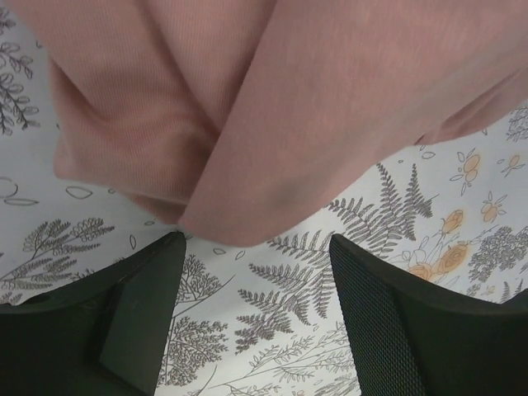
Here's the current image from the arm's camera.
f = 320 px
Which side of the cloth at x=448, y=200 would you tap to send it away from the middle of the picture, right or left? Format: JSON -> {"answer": "left"}
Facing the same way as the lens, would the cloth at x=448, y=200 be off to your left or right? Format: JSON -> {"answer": "right"}
